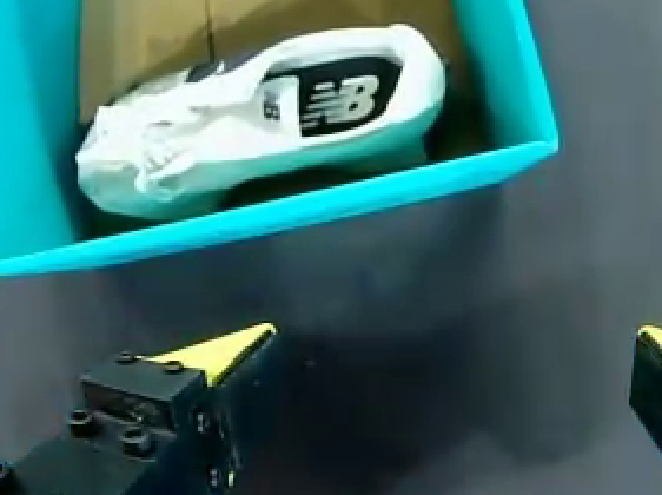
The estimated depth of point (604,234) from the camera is 356 millimetres.
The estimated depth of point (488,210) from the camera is 369 millimetres.
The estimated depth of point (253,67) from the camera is 281 millimetres.
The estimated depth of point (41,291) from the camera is 435 millimetres.
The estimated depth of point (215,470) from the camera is 92 millimetres.
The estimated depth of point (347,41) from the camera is 287 millimetres.
